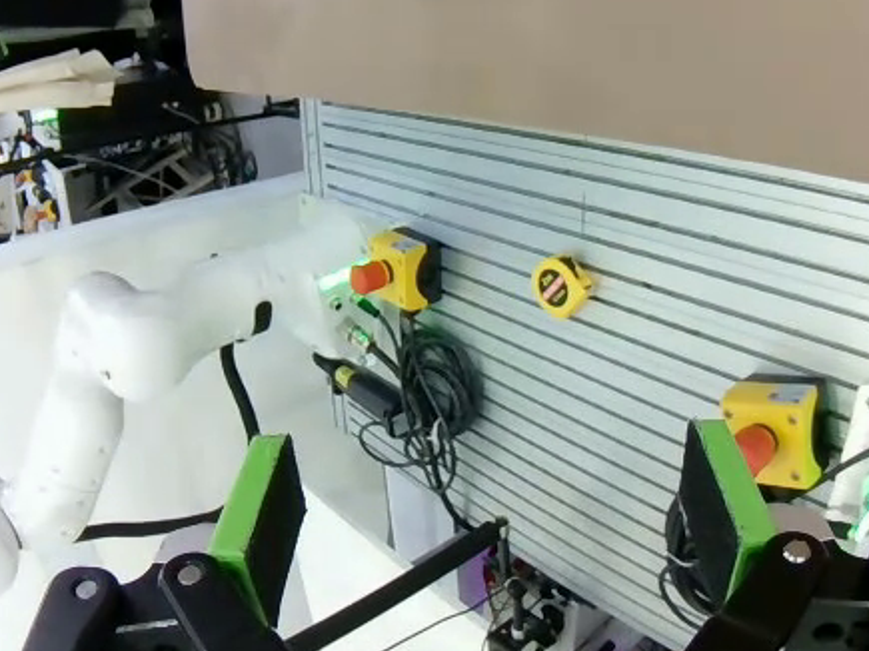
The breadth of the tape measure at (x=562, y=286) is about 5.9cm.
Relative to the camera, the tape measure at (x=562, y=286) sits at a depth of 70.7cm.
